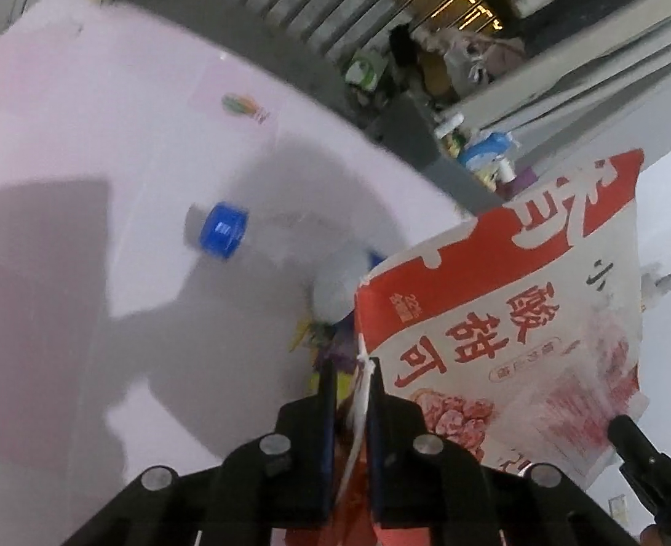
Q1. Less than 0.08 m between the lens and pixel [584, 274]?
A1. No.

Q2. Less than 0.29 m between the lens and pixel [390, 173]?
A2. No.

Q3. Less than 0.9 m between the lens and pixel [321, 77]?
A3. No.

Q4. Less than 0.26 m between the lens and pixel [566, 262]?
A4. Yes.

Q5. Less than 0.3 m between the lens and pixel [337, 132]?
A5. No.

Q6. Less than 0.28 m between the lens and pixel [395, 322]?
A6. Yes.

